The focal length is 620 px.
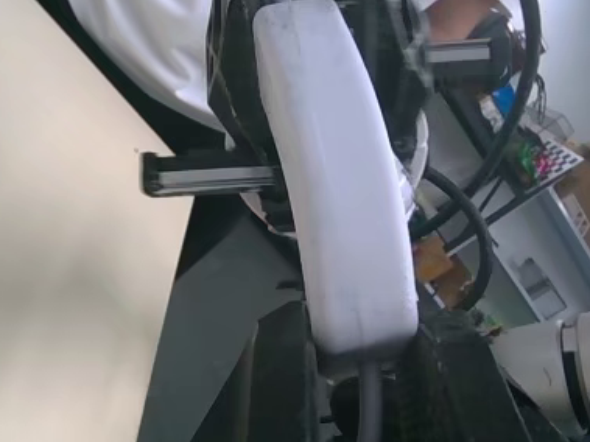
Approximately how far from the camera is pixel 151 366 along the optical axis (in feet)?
1.34

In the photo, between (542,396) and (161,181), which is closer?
(161,181)

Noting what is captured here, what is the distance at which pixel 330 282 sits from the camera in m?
0.08

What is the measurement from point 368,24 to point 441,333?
0.236 feet

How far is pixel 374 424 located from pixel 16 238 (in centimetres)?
33.5

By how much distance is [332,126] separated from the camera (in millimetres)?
85

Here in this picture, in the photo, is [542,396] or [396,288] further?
[542,396]

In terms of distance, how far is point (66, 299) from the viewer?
1.213ft

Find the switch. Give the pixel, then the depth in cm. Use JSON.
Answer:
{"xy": [332, 185], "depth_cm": 8.2}

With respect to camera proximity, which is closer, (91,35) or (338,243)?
(338,243)

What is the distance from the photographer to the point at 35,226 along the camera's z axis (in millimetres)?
386

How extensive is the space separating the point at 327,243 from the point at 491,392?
0.03 meters

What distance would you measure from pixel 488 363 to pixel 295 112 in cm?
4.2

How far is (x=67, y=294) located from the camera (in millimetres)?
373

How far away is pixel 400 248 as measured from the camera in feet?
0.26

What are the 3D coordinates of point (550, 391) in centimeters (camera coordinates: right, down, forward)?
(13.4, 9.0, 31.4)

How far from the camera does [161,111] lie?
0.77 metres

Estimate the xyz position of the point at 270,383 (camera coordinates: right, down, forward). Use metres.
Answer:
(-0.003, 0.018, 0.068)
